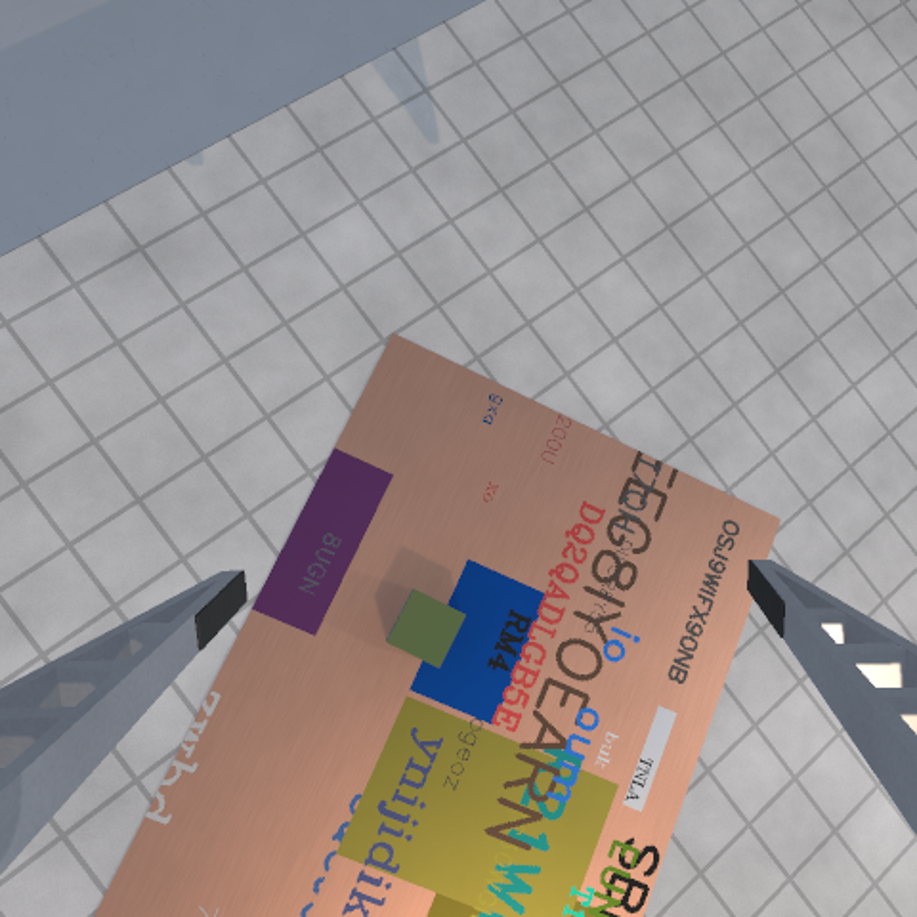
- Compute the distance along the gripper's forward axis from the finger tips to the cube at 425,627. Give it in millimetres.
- Around 190 mm to go.
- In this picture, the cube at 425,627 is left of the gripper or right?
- The answer is left.
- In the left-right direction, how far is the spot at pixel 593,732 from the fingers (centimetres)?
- 3.7 cm to the right.
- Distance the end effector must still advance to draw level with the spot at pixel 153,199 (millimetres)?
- The spot at pixel 153,199 is 272 mm ahead.
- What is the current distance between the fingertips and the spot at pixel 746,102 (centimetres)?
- 43.3 cm, roughly.
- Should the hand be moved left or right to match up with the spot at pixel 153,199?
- My answer: left.
